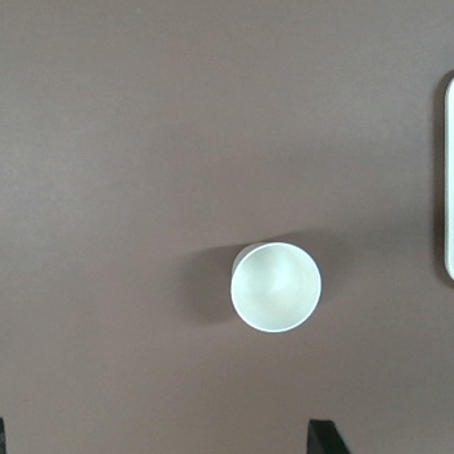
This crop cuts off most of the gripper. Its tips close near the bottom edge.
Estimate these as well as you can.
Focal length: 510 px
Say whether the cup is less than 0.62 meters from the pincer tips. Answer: Yes.
